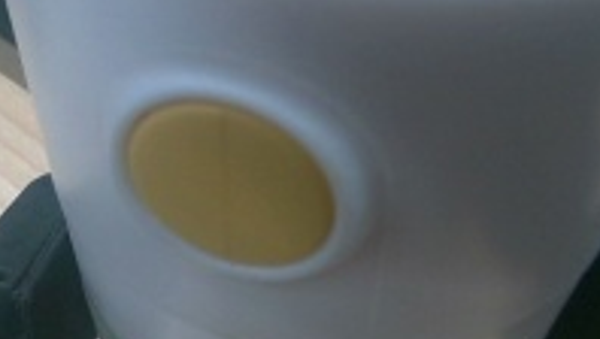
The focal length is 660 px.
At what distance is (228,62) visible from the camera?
0.138 ft

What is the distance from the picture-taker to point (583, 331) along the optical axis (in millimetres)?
82

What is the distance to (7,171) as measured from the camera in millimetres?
230

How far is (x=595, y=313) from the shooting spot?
80 mm

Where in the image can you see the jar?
(328, 131)
